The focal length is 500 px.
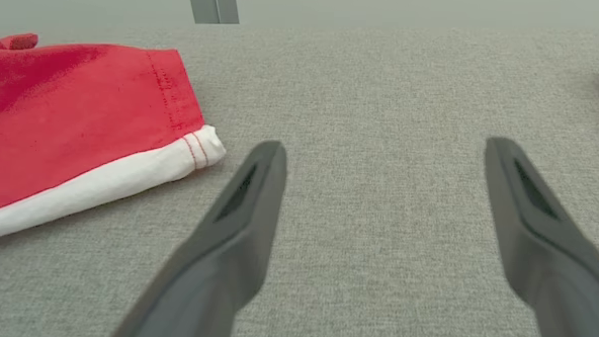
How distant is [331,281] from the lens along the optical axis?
0.744ft

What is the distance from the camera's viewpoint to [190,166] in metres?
0.28

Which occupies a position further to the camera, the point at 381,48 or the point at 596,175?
the point at 381,48

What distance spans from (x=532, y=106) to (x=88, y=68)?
0.945 ft

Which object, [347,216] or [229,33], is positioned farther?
[229,33]

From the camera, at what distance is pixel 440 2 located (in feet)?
2.34

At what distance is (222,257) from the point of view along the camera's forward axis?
0.08 meters

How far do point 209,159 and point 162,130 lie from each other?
38 mm

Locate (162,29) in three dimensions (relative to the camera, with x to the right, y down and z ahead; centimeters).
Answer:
(-12.8, -13.2, 48.4)

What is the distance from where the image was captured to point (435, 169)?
0.27 meters

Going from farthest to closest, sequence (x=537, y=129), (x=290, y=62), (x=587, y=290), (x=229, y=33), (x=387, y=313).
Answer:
1. (x=229, y=33)
2. (x=290, y=62)
3. (x=537, y=129)
4. (x=387, y=313)
5. (x=587, y=290)

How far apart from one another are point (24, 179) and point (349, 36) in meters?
0.27

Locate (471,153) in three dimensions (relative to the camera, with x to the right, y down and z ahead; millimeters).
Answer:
(100, -8, 281)

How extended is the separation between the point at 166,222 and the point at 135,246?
1.8 cm

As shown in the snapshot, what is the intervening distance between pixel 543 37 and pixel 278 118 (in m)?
0.26

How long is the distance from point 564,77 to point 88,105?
322 millimetres

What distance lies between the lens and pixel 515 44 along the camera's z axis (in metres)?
0.41

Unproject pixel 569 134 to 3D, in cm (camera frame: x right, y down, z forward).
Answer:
(16.5, -2.0, 28.8)

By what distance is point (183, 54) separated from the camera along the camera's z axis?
415 millimetres

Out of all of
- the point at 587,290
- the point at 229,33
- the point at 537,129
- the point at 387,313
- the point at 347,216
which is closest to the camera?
the point at 587,290

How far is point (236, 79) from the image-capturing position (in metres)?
0.37

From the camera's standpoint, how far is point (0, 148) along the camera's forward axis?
289 millimetres

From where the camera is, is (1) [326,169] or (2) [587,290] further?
(1) [326,169]
